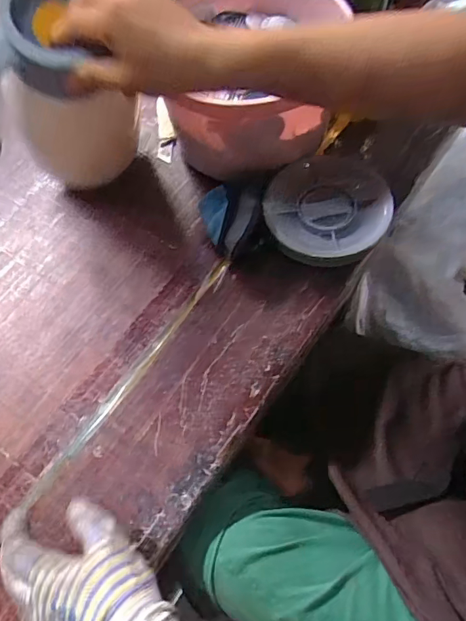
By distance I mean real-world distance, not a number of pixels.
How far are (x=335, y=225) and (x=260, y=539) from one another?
1.085 ft

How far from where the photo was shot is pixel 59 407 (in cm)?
47.9

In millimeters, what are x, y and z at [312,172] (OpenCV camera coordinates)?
(91, -158, 537)

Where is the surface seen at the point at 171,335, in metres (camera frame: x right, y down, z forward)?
(-0.066, 0.026, 0.507)

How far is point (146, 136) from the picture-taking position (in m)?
0.635

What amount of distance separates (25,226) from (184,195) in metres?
0.202

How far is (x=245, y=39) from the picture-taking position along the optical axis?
0.347m

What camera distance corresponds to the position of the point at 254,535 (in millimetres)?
446

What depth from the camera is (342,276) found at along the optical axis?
514 mm

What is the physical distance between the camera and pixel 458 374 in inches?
21.62

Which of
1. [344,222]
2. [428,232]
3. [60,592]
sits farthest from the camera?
[428,232]

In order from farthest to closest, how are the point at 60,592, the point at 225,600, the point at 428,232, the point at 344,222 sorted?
the point at 428,232 > the point at 344,222 > the point at 225,600 > the point at 60,592

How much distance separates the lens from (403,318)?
0.684 meters

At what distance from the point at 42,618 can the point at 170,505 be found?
0.129 m

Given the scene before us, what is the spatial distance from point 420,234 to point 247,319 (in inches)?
12.58

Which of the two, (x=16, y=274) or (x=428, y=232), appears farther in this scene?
(x=428, y=232)

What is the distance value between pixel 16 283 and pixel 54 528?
27.4 cm

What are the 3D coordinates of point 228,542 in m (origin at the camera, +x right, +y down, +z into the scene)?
(-0.005, 0.218, 0.444)

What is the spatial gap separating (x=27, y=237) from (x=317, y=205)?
0.351 meters

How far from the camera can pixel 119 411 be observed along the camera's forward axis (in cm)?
47.2

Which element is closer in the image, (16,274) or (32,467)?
(32,467)

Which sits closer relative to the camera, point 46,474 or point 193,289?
point 46,474

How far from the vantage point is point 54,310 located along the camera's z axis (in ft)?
1.743
